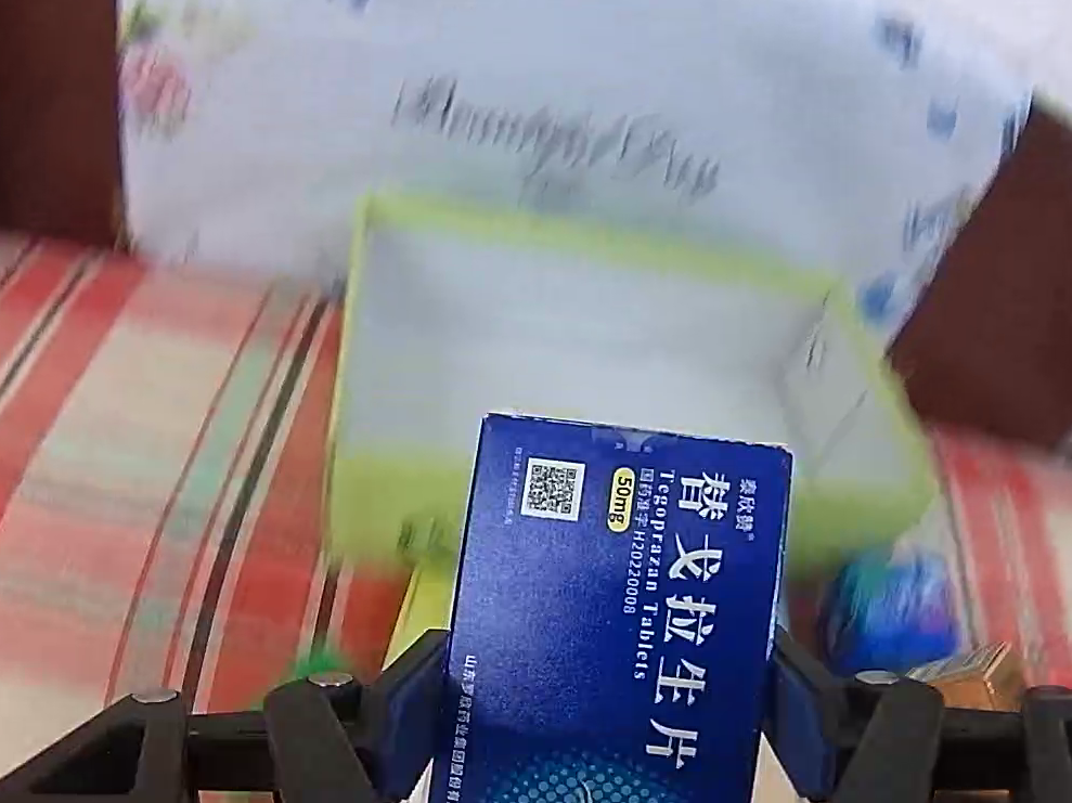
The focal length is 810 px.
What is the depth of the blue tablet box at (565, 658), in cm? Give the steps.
Real size ≈ 5.3 cm
Edges: (449, 644), (766, 683)
Size in the image = √((766 - 449)² + (683 - 644)²) = 319 px
Distance from the camera = focal length × real size / size in the image = 810 × 5.3 / 319 = 13.5 cm
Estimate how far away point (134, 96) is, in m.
0.347
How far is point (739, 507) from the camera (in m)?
0.137
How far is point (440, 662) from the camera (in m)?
0.129
